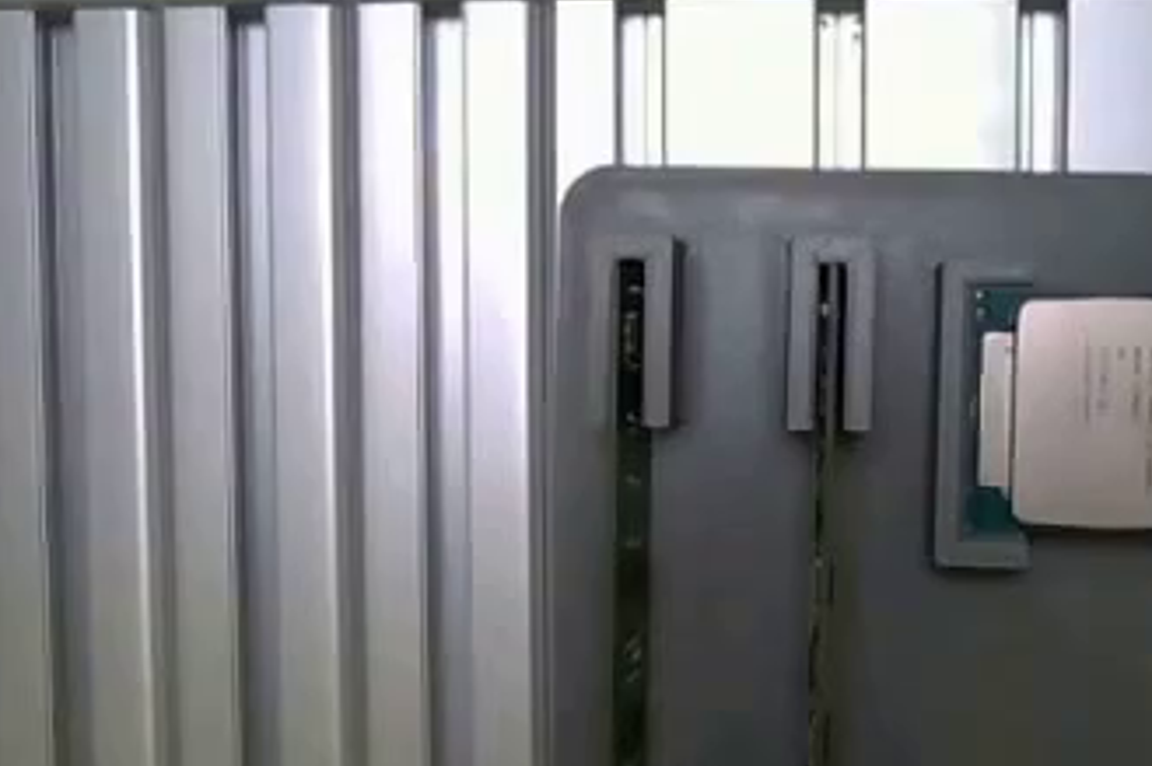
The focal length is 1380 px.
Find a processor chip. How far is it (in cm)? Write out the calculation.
Pixel: (1122, 376)
Edge pixels: (1116, 299), (1116, 529)
Size in the image = 529 - 299 = 230 px
Physical size ~ 4.2 cm
Distance = focal length * physical size / size in the image = 1380 * 4.2 / 230 = 25.2 cm
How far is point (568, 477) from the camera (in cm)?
26.7
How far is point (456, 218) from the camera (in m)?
0.28
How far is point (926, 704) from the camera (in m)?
0.27
